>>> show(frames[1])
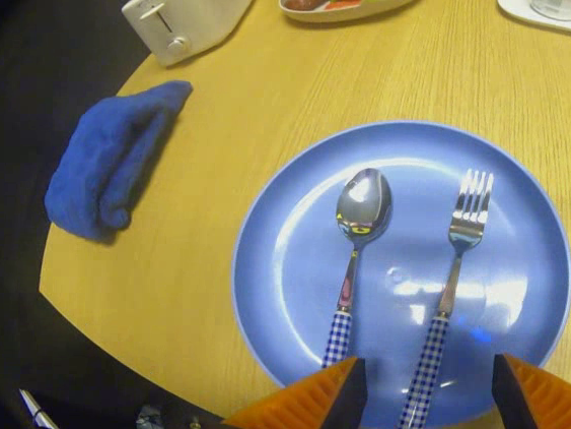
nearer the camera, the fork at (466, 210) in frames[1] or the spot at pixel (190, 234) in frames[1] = fork at (466, 210) in frames[1]
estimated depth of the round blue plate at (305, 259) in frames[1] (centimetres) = 21.7
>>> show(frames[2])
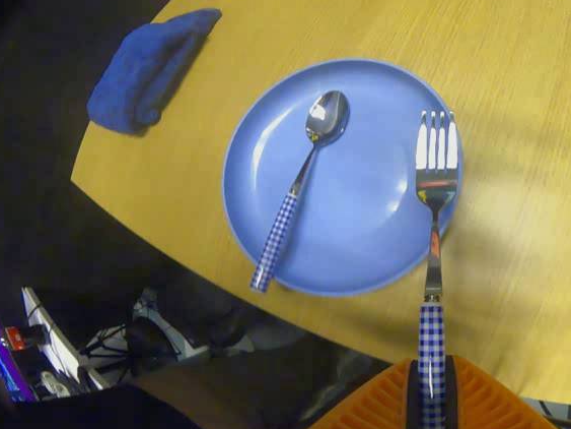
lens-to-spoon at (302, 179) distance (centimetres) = 27.7
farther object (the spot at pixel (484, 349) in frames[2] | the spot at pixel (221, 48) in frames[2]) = spot at pixel (221, 48) in frames[2]
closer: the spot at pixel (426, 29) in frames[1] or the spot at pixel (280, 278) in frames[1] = spot at pixel (280, 278) in frames[1]
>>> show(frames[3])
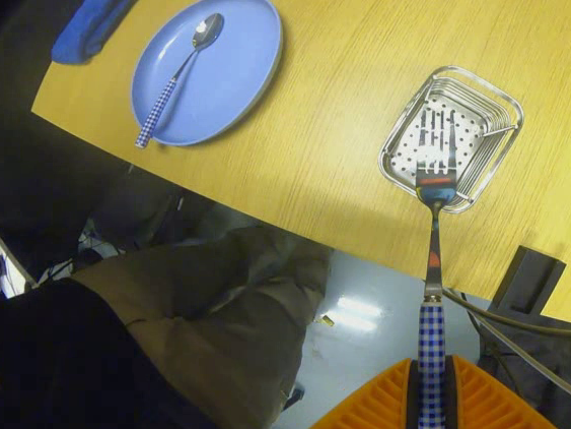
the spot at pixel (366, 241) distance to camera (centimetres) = 33.0
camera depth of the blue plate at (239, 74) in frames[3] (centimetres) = 34.1
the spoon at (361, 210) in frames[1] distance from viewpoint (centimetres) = 20.3
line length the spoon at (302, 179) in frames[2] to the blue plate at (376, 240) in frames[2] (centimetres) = 8.3
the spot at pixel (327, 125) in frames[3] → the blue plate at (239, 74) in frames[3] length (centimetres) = 12.6
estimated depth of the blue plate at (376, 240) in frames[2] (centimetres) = 25.2
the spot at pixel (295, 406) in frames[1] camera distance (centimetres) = 10.3
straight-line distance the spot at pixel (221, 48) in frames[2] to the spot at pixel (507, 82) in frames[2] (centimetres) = 34.7
